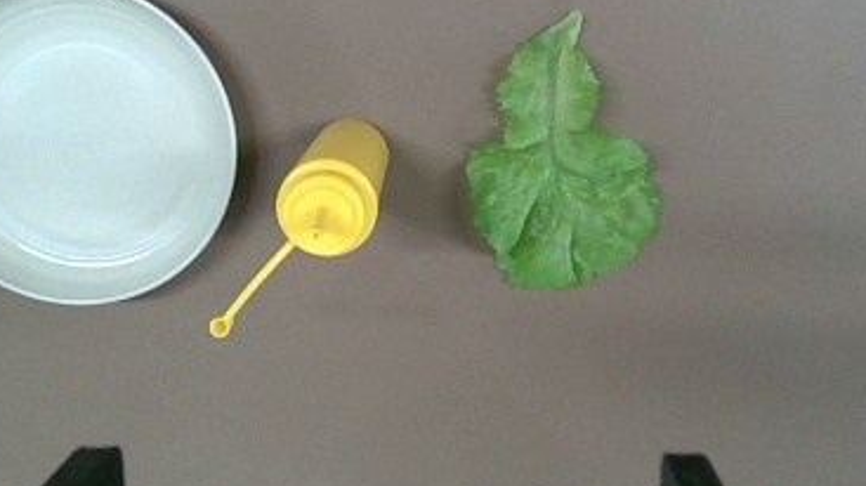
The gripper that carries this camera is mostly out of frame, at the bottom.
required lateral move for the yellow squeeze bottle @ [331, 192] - left
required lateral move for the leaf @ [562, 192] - right
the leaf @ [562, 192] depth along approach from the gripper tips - 39.7 centimetres
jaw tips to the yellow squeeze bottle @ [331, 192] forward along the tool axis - 26.1 centimetres
